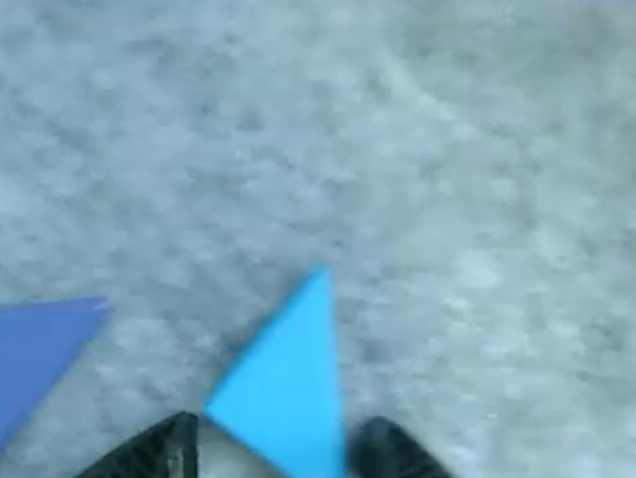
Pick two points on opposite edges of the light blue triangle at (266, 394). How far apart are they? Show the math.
Actual span ≈ 2.3 cm
Endpoints: (210, 399), (338, 388)
Apparent span = √((338 - 210)² + (399 - 388)²) = 128 px
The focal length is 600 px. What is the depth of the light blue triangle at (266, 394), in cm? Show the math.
Distance = focal length · actual span / apparent span = 600 · 2.3 / 128 = 10.8 cm
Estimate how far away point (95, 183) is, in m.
0.111
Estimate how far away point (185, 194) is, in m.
0.111
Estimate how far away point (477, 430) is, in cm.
11.9
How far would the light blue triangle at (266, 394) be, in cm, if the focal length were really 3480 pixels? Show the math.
Distance = focal length · actual span / apparent span = 3480 · 2.3 / 128 = 62.5 cm
